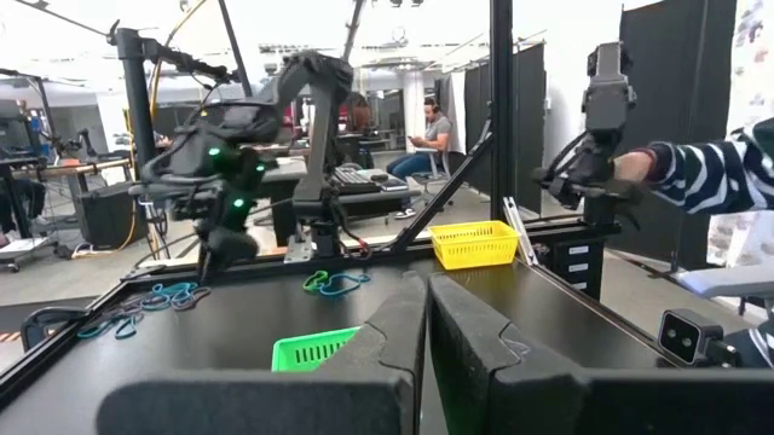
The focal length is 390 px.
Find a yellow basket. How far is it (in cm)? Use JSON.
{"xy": [477, 243], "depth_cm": 70.5}
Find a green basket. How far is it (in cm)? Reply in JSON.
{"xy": [299, 354], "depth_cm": 40.4}
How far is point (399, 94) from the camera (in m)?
4.402
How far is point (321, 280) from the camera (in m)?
0.698
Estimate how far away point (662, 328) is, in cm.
43.3
